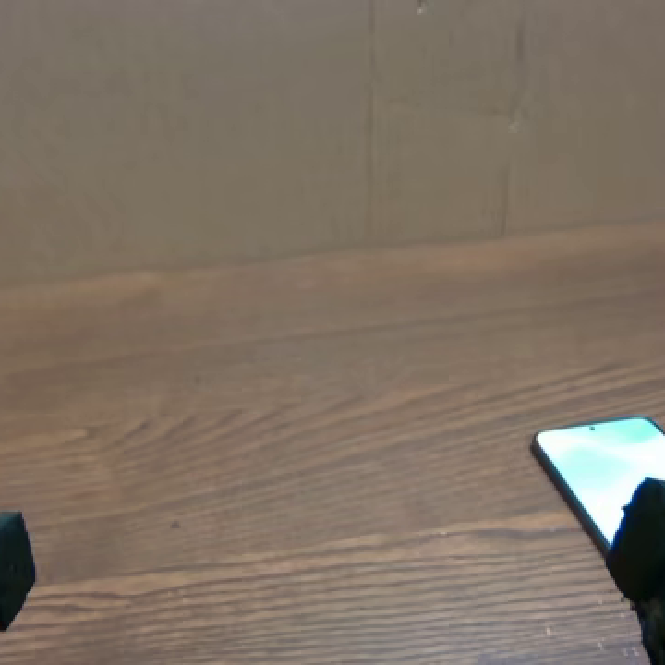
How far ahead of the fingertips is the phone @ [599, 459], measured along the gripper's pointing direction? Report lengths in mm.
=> 199 millimeters
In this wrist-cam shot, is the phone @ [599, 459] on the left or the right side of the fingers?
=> right
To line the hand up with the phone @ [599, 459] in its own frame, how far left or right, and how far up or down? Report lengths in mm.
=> right: 166 millimeters / down: 138 millimeters
